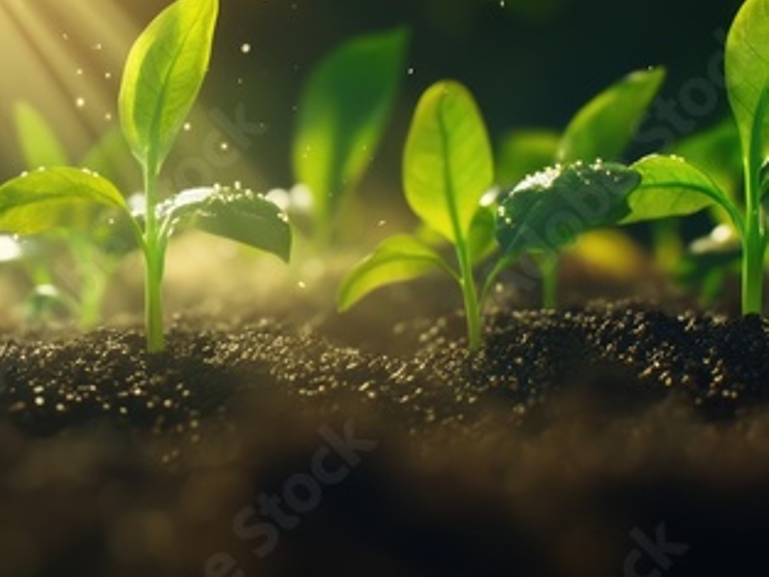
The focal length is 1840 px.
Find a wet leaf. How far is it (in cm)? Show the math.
Location: (347, 116)
Opposite edges: (318, 219), (382, 33)
Size in pixels = √((382 − 318)² + (219 − 33)²) = 197 px
Actual size ≈ 5.4 cm
Depth = focal length × actual size ÷ size in pixels = 1840 × 5.4 ÷ 197 = 50.4 cm
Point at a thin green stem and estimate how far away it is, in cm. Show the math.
Location: (153, 263)
Opposite edges: (148, 168), (156, 352)
Size in pixels = √((156 − 148)² + (352 − 168)²) = 184 px
Actual size ≈ 3.5 cm
Depth = focal length × actual size ÷ size in pixels = 1840 × 3.5 ÷ 184 = 35.0 cm
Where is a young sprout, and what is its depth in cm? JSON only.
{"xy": [151, 143], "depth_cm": 35.3}
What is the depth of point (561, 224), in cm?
32.1
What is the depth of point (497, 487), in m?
0.274
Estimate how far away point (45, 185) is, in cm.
33.4
